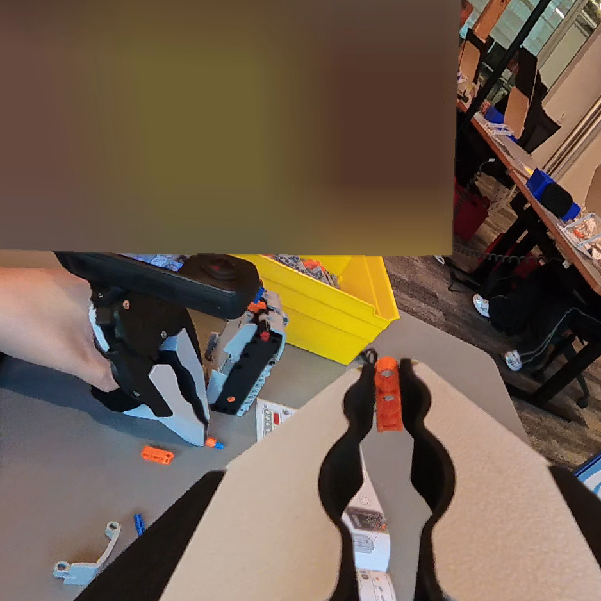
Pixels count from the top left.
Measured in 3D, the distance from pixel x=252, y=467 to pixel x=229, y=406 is 418 mm.
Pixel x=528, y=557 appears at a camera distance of 66 mm.
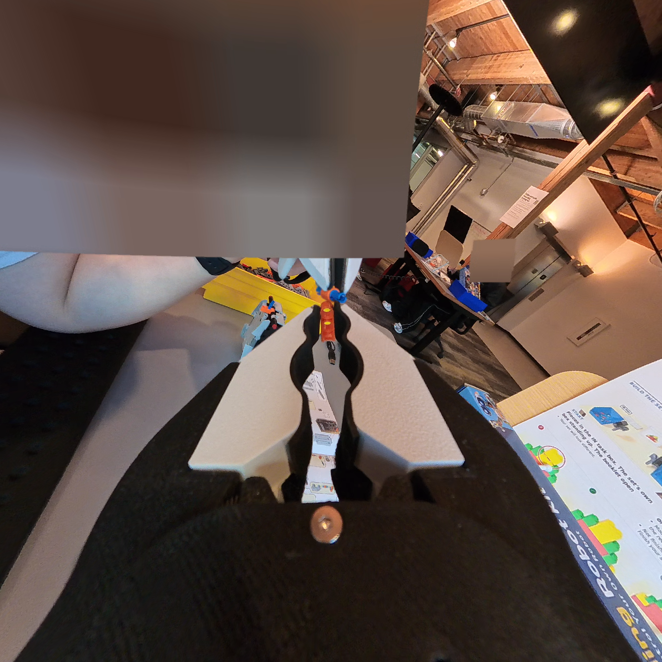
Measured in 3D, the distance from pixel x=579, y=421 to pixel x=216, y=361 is 549 mm.
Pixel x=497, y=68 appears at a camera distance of 4367 mm.
